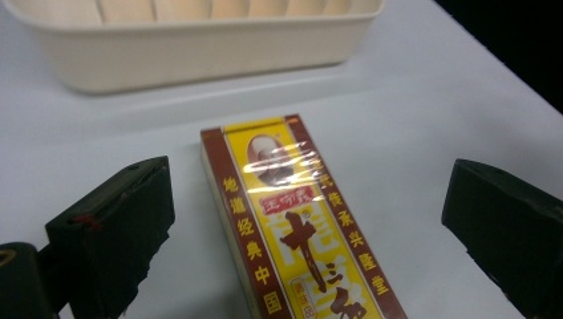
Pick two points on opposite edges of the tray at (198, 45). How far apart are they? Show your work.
True size ≈ 20.0 cm
Edge pixels: (41, 47), (356, 47)
Size in the image = 356 - 41 = 315 px
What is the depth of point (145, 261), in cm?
7.2
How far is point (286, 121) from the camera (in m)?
0.166
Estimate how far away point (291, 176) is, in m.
0.147
